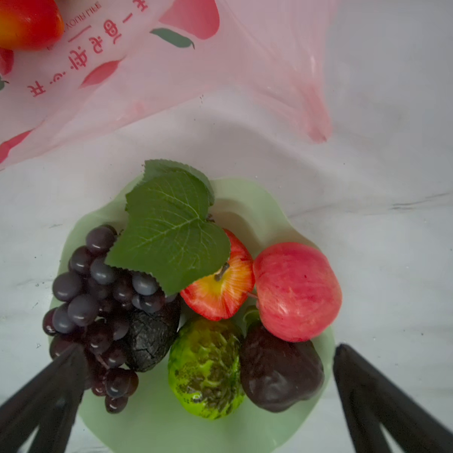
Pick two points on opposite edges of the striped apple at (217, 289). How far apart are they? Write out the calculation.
Actual span ≈ 5.7 cm
Edges: (201, 314), (246, 248)
Span in pixels = √((246 - 201)² + (314 - 248)²) = 80 px
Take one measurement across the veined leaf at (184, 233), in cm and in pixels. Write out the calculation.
Actual span ≈ 7.4 cm
Edges: (126, 203), (228, 256)
Span in pixels = √((228 - 126)² + (256 - 203)²) = 115 px
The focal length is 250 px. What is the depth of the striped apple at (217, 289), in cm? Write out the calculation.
Distance from the camera = focal length × actual span / span in pixels = 250 × 5.7 / 80 = 17.8 cm
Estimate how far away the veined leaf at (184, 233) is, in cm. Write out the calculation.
Distance from the camera = focal length × actual span / span in pixels = 250 × 7.4 / 115 = 16.1 cm
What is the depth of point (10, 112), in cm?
25.4
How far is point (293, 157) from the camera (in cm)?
24.6
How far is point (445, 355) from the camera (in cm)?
25.1
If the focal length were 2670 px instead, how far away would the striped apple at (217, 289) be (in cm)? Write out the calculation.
Distance from the camera = focal length × actual span / span in pixels = 2670 × 5.7 / 80 = 190.2 cm
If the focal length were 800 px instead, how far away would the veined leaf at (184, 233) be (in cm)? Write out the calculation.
Distance from the camera = focal length × actual span / span in pixels = 800 × 7.4 / 115 = 51.5 cm
